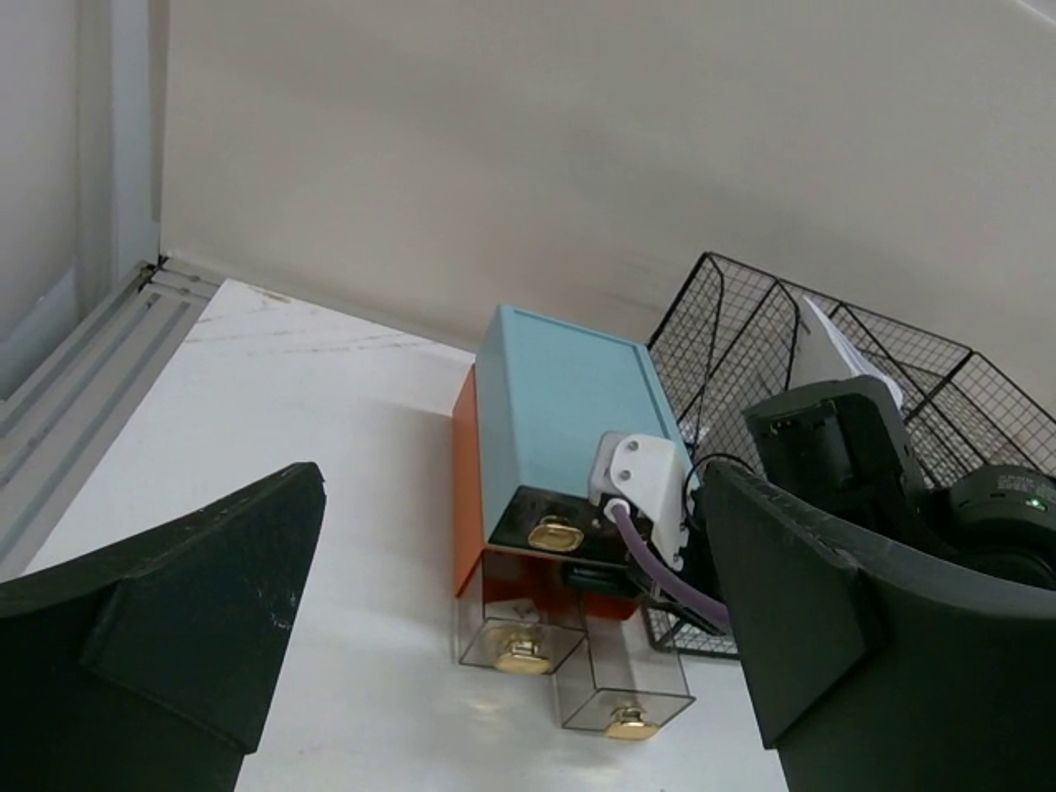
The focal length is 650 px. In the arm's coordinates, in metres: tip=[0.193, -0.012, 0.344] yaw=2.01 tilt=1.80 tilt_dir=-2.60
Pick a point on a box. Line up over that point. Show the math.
Box: pixel (570, 405)
Where the gripper would land: below the picture
Offset right in the picture: about 0.114 m
Offset up in the picture: about 0.318 m
Picture right, in the arm's axes = (cos(yaw), sin(yaw)) = (cos(2.01), sin(2.01)) = (-0.425, 0.905)
Picture up, in the arm's axes = (-sin(yaw), cos(yaw)) = (-0.905, -0.425)
Move = offset right * picture right + offset up * picture up = 0.114 * (-0.425, 0.905) + 0.318 * (-0.905, -0.425) = (-0.336, -0.032) m
Goal = tip + move = (0.193, -0.012) + (-0.336, -0.032) = (-0.143, -0.044) m
Distance to move = sqrt((-0.336)^2 + (-0.032)^2) = 0.338 m
Already lined up (within 0.02 m)? 0.338 >= 0.02, so no
